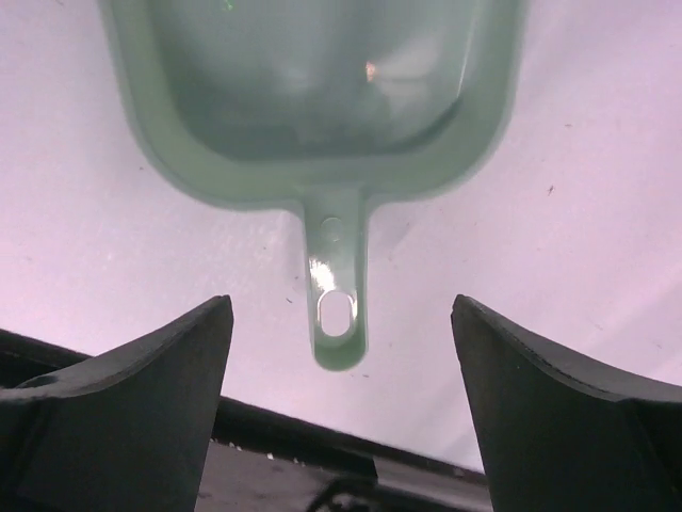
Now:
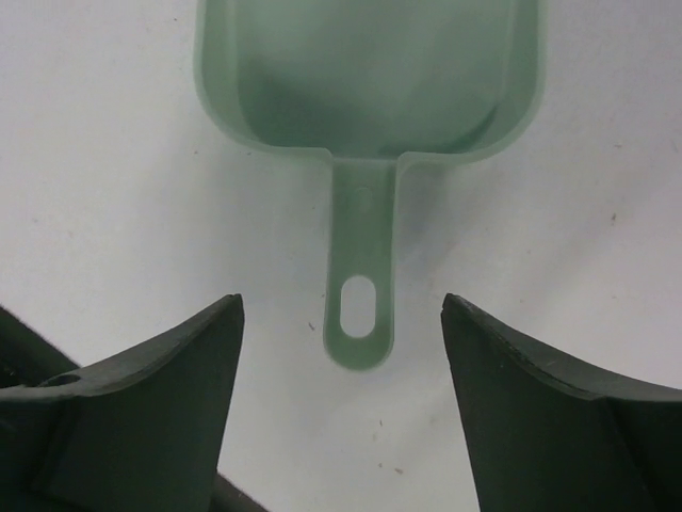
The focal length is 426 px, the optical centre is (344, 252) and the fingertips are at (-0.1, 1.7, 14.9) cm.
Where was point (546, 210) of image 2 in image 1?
[495, 189]
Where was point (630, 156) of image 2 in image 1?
[578, 134]
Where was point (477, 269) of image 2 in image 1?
[433, 242]
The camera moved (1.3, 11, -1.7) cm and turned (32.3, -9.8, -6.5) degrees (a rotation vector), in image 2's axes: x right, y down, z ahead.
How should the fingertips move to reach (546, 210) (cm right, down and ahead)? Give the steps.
Match in image 1: (495, 189)
Lens distortion: small
With the camera's turn undone = (495, 189) rotated by (-32.3, 9.8, 6.5) degrees = (597, 473)
Shift in y = 473 - 210 = 263 px
Pixels from centre = 473 - 252 = 221 px
Depth = (focal length * move down - pixels from centre * move ahead) / shift = (426 * 11 - 221 * (-1.7)) / 263 = (4686 - (-375.7)) / 263 = 5061.7 / 263 = 19.2 cm
Right of the camera = (x - centre x) * depth / focal length = (546 - 344) * 19.2 / 426 = 9.1 cm
Down from the camera = (y - centre y) * depth / focal length = (210 - 252) * 19.2 / 426 = -1.9 cm
From the fingertips = (right, down, depth) - fingertips = (9.1, -1.9, 19.2) - (-0.1, 1.7, 14.9) = (9.2, -3.6, 4.3) cm
Between the fingers? no
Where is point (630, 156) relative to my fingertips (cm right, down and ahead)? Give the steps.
Match in image 1: (578, 134)
Lens distortion: small
With the camera's turn undone = (578, 134) rotated by (-32.3, 9.8, 6.5) degrees = (692, 419)
Shift in y = 419 - 156 = 263 px
Pixels from centre = 419 - 252 = 167 px
Depth = (focal length * move down - pixels from centre * move ahead) / shift = (426 * 11 - 167 * (-1.7)) / 263 = (4686 - (-283.9)) / 263 = 4969.9 / 263 = 18.9 cm
Right of the camera = (x - centre x) * depth / focal length = (630 - 344) * 18.9 / 426 = 12.7 cm
Down from the camera = (y - centre y) * depth / focal length = (156 - 252) * 18.9 / 426 = -4.3 cm
From the fingertips = (right, down, depth) - fingertips = (12.7, -4.3, 18.9) - (-0.1, 1.7, 14.9) = (12.8, -6.0, 4.0) cm
Between the fingers? no
